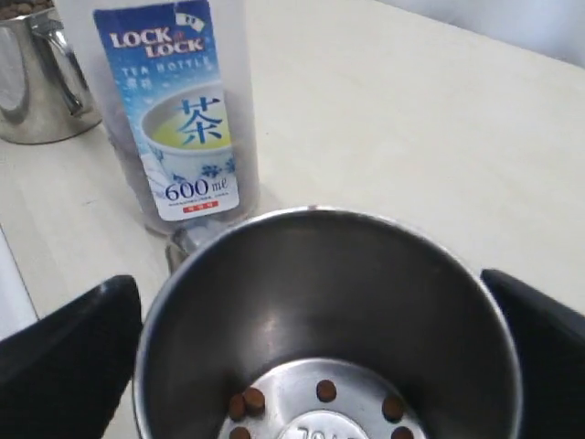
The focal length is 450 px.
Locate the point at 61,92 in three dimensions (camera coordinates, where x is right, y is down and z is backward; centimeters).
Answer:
(-14.0, -6.6, -27.8)

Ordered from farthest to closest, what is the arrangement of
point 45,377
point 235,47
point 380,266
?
point 235,47 → point 380,266 → point 45,377

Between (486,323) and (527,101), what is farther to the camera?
(527,101)

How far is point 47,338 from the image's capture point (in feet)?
0.262

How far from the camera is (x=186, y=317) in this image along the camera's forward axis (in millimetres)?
119

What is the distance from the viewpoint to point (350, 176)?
26.7 centimetres

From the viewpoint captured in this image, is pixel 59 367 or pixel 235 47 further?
pixel 235 47

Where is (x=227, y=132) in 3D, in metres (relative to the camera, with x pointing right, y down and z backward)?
(-0.028, -0.030, -0.193)

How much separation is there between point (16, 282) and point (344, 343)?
0.148 metres

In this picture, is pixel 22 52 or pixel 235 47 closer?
pixel 235 47

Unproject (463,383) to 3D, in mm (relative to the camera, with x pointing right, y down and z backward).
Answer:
(41, 44, -109)

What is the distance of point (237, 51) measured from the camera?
0.176 metres

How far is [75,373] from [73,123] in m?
0.257

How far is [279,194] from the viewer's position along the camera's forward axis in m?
0.256

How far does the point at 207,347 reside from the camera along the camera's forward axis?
0.130 m

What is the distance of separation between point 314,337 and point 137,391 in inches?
2.66

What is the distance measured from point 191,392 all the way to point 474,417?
73 millimetres

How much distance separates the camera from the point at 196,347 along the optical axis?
0.412 ft

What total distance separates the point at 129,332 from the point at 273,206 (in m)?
0.154

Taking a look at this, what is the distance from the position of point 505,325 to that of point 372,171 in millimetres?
184

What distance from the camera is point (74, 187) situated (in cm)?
26.4

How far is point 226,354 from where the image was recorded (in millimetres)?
138

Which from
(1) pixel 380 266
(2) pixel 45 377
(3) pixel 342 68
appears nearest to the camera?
(2) pixel 45 377
